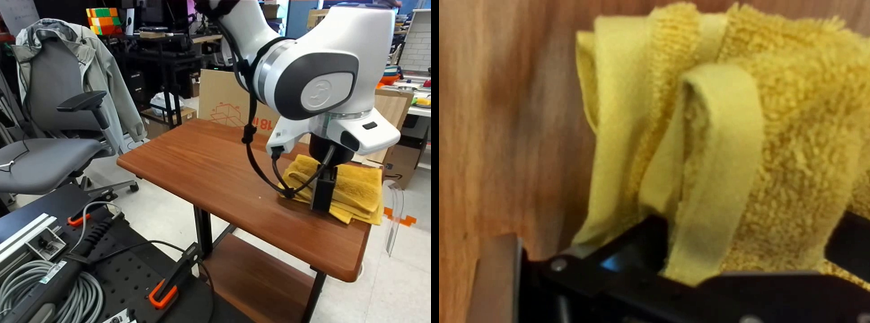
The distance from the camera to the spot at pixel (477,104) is 13 centimetres.
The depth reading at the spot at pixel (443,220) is 15 centimetres.
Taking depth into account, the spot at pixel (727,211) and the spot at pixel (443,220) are 12 centimetres apart.
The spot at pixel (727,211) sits 11 centimetres from the camera.
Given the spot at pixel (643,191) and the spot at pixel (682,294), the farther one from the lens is the spot at pixel (643,191).
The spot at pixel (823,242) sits 12 centimetres from the camera.
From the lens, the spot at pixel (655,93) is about 11 centimetres away.
